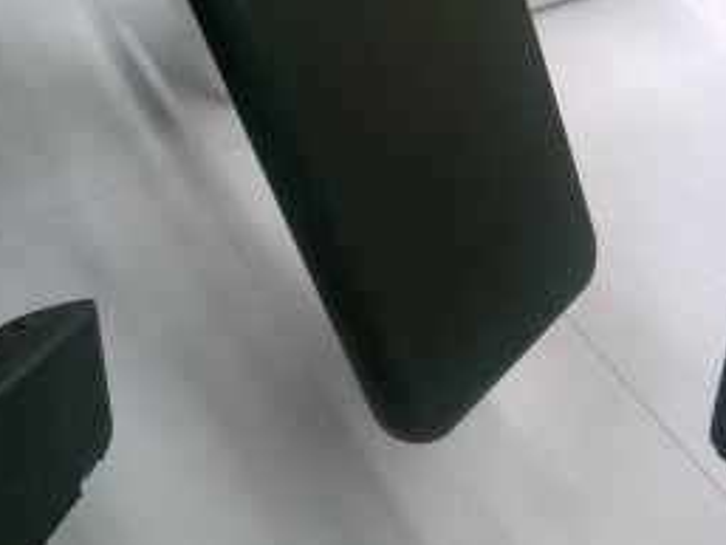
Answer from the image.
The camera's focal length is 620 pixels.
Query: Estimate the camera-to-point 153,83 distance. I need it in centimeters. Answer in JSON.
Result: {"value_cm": 30.5}
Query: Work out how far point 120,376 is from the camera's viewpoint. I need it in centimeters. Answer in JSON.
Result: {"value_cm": 21.2}
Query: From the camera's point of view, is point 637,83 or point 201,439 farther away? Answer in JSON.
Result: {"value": "point 637,83"}
